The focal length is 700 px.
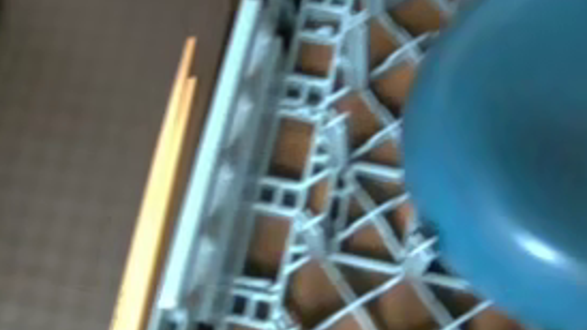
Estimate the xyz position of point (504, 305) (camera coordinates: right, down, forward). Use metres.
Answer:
(0.100, 0.066, 0.326)

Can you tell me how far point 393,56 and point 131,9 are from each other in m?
0.179

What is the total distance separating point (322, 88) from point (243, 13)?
0.089m

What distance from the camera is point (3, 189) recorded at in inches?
17.44

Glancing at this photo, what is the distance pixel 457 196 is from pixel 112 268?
21.8cm

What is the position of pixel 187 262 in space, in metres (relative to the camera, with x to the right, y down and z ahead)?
(-0.049, 0.045, 0.321)

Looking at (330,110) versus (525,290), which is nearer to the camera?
(525,290)

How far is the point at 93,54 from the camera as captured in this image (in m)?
0.464

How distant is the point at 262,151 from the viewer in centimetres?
40.9

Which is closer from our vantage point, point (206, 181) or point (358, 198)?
point (206, 181)

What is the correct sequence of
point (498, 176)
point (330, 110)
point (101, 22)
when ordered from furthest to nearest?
1. point (101, 22)
2. point (330, 110)
3. point (498, 176)

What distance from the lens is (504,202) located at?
30.3 cm

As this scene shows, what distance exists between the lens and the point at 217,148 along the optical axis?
1.097 feet

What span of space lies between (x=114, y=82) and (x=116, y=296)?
140mm

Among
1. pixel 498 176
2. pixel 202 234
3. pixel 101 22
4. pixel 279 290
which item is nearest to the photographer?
pixel 498 176

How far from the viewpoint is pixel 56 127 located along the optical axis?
452 millimetres

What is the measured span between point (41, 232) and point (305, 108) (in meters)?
0.181

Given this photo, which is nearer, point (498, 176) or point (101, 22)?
point (498, 176)

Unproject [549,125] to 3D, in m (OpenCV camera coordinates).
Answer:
(0.114, -0.017, 0.308)

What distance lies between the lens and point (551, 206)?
0.299 metres

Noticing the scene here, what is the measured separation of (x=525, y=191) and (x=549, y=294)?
0.047 meters

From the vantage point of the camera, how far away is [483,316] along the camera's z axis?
38.7 centimetres

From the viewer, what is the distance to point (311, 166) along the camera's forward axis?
1.360ft
